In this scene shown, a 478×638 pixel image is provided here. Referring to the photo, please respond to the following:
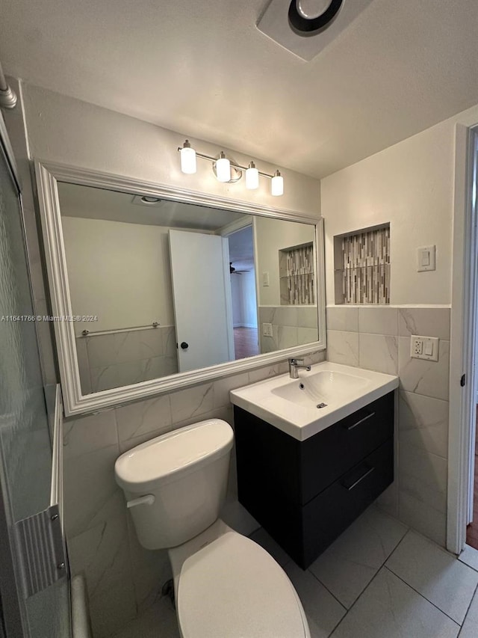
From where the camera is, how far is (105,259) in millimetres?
1062

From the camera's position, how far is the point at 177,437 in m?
1.09

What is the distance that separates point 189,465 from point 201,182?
1210mm

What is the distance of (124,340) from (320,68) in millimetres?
1238

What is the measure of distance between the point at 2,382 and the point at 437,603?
1.78 meters

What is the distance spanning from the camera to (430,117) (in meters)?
1.12

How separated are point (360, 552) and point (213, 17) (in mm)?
2240

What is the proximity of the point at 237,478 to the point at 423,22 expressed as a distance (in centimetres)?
188

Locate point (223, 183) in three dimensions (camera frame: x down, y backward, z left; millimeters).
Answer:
(-679, -1280, 77)

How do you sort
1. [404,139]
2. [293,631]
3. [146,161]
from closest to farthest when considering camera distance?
[293,631]
[146,161]
[404,139]

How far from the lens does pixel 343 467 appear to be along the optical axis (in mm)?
1127

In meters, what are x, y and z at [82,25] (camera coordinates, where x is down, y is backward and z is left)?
(-0.79, -0.69, 0.42)

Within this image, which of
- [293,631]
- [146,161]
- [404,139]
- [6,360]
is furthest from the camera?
[404,139]

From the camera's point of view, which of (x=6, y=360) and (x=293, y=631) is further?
(x=293, y=631)

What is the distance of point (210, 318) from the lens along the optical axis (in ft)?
4.66

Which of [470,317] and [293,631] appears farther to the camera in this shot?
[470,317]

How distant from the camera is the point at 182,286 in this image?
132 cm

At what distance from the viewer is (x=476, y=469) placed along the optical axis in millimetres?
1833

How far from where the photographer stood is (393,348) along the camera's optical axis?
142 centimetres

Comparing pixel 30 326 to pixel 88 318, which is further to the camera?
pixel 88 318

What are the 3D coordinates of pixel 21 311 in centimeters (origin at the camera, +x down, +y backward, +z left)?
(-2, -67, 57)

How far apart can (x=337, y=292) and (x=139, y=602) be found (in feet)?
6.21

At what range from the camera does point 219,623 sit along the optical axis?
2.40 feet
